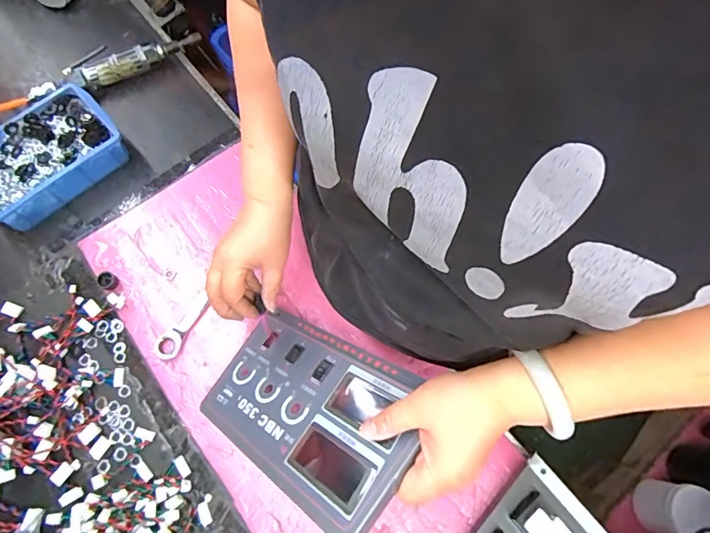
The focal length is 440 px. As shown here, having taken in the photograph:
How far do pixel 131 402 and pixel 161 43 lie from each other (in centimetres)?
54.4

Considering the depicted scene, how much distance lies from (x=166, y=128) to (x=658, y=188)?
0.67 meters

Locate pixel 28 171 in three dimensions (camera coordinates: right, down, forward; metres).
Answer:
(-0.441, -0.128, 0.552)

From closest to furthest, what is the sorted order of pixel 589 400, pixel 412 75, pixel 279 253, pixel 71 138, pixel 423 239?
pixel 412 75 < pixel 423 239 < pixel 589 400 < pixel 279 253 < pixel 71 138

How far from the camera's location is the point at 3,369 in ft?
1.61

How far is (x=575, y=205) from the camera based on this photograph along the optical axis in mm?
174

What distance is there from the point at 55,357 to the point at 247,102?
0.38 m

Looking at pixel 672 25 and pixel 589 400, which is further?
pixel 589 400

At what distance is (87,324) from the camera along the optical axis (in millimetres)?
530

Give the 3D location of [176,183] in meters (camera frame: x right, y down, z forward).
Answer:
(-0.261, -0.122, 0.617)

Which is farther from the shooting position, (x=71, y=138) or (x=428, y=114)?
(x=71, y=138)

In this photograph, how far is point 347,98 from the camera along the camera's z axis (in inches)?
8.06

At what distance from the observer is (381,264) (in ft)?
1.07

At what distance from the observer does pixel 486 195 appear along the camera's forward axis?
0.20m

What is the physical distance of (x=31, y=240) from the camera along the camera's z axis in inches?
22.30

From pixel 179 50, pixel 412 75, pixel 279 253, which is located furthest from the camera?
pixel 179 50

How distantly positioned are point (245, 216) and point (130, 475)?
1.024 ft

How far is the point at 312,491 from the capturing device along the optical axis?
1.236 feet

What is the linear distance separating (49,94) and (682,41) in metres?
0.74

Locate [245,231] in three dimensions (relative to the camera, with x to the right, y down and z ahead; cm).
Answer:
(-11.2, -3.7, 43.6)

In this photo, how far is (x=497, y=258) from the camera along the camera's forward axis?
0.22 meters

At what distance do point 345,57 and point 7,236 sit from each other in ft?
1.97

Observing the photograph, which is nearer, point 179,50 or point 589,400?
point 589,400
